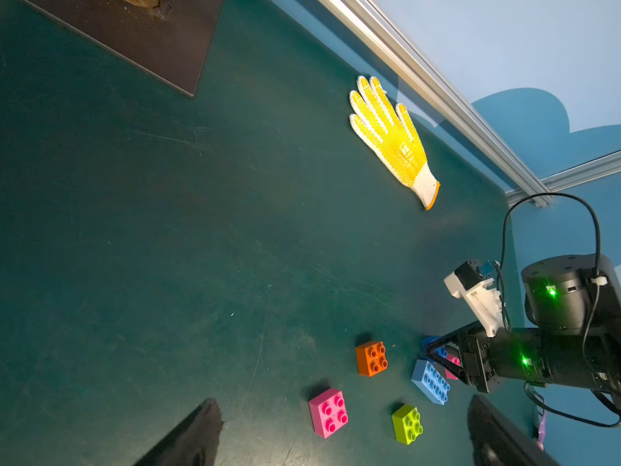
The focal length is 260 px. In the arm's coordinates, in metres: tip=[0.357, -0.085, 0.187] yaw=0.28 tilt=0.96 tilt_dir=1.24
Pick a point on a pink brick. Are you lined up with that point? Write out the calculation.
Pink brick: pixel (326, 405)
Going straight down, the gripper lands at: (219, 351)
Gap right in the picture ~ 0.101 m
Gap up in the picture ~ -0.052 m
Picture right, in the arm's axes = (cos(yaw), sin(yaw)) = (cos(0.28), sin(0.28)) = (0.961, 0.276)
Picture up, in the arm's axes = (-sin(yaw), cos(yaw)) = (-0.276, 0.961)
Move = gap right * picture right + gap up * picture up = 0.101 * (0.961, 0.276) + (-0.052) * (-0.276, 0.961) = (0.111, -0.022) m
New position = tip + move = (0.357, -0.085) + (0.111, -0.022) = (0.468, -0.107) m
Distance to move = sqrt(0.111**2 + (-0.022)**2) = 0.113 m
Lined up (within 0.02 m)? 0.113 >= 0.02, so no
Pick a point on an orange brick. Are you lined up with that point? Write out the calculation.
Orange brick: pixel (370, 352)
Going straight down, the gripper lands at: (219, 351)
Gap right in the picture ~ 0.162 m
Gap up in the picture ~ -0.010 m
Picture right, in the arm's axes = (cos(yaw), sin(yaw)) = (cos(0.28), sin(0.28)) = (0.961, 0.276)
Picture up, in the arm's axes = (-sin(yaw), cos(yaw)) = (-0.276, 0.961)
Move = gap right * picture right + gap up * picture up = 0.162 * (0.961, 0.276) + (-0.010) * (-0.276, 0.961) = (0.158, 0.035) m
New position = tip + move = (0.357, -0.085) + (0.158, 0.035) = (0.515, -0.050) m
Distance to move = sqrt(0.158**2 + 0.035**2) = 0.162 m
Lined up (within 0.02 m)? 0.162 >= 0.02, so no
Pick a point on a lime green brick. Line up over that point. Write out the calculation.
Lime green brick: pixel (407, 418)
Going straight down, the gripper lands at: (219, 351)
Gap right in the picture ~ 0.229 m
Gap up in the picture ~ -0.089 m
Picture right, in the arm's axes = (cos(yaw), sin(yaw)) = (cos(0.28), sin(0.28)) = (0.961, 0.276)
Picture up, in the arm's axes = (-sin(yaw), cos(yaw)) = (-0.276, 0.961)
Move = gap right * picture right + gap up * picture up = 0.229 * (0.961, 0.276) + (-0.089) * (-0.276, 0.961) = (0.245, -0.022) m
New position = tip + move = (0.357, -0.085) + (0.245, -0.022) = (0.602, -0.107) m
Distance to move = sqrt(0.245**2 + (-0.022)**2) = 0.246 m
Lined up already (within 0.02 m)? 0.246 >= 0.02, so no
